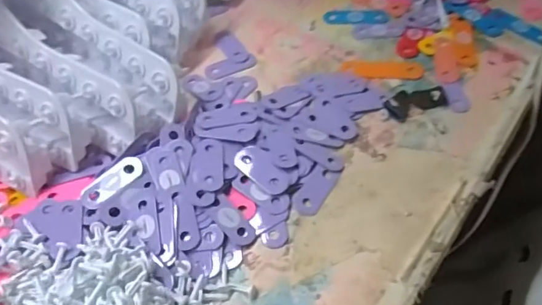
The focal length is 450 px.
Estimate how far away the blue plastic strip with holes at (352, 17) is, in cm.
53.3
